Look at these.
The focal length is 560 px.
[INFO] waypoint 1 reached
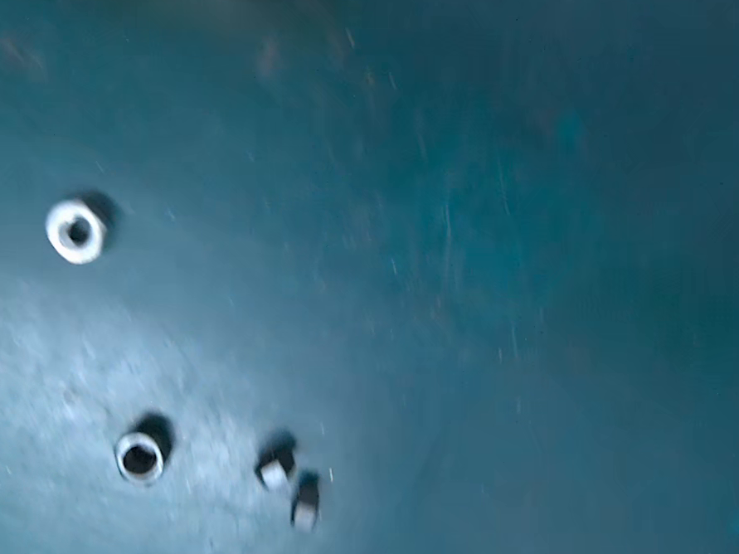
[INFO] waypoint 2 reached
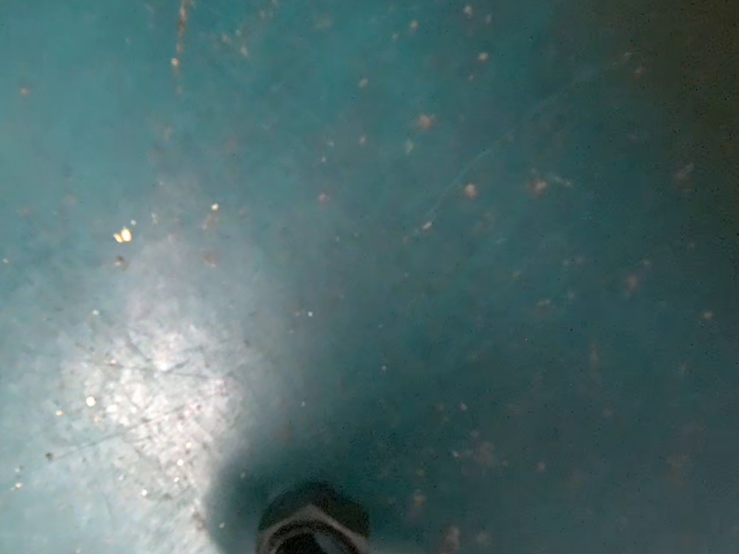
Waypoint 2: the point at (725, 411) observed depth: 110mm.
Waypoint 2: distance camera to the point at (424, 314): 107mm.
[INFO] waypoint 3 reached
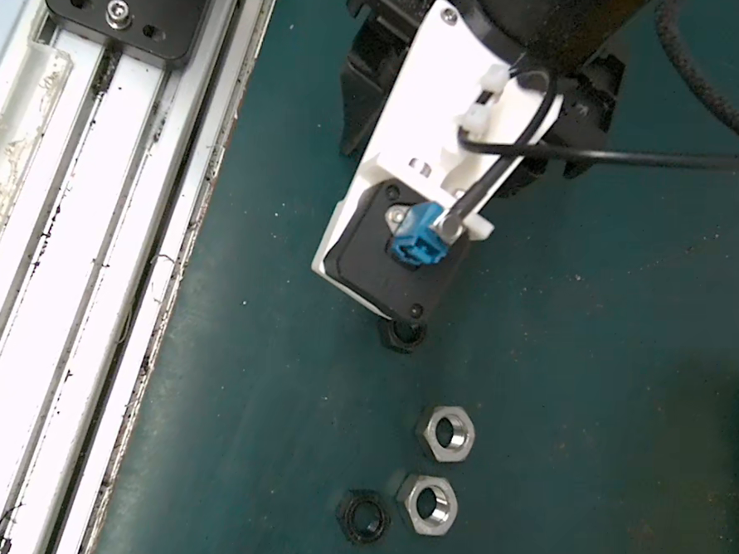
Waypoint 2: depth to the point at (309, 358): 107mm.
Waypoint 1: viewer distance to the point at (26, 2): 230mm.
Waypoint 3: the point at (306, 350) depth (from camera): 268mm.
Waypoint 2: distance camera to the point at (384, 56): 105mm.
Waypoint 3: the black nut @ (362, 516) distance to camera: 260mm.
